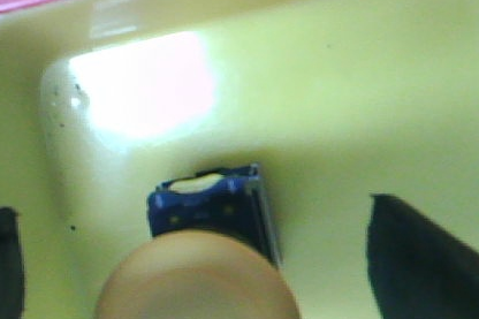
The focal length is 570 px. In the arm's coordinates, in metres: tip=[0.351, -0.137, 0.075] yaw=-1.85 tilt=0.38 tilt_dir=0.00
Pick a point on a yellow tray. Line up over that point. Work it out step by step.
Yellow tray: at (379, 58)
Spot straight below the gripper: (204, 247)
Error right in the image ≈ 0.046 m
Error up in the image ≈ 0.041 m
Image right, in the arm's axes = (cos(yaw), sin(yaw)) = (cos(-1.85), sin(-1.85)) = (-0.276, -0.961)
Image up, in the arm's axes = (-sin(yaw), cos(yaw)) = (0.961, -0.276)
Move = error right · image right + error up · image up = 0.046 · (-0.276, -0.961) + 0.041 · (0.961, -0.276) = (0.027, -0.056) m
New position = tip + move = (0.351, -0.137) + (0.027, -0.056) = (0.378, -0.193) m
Distance to move = √(0.027² + (-0.056)²) = 0.062 m
Lined up to begin with (within 0.02 m)? 0.062 ≥ 0.02, so no
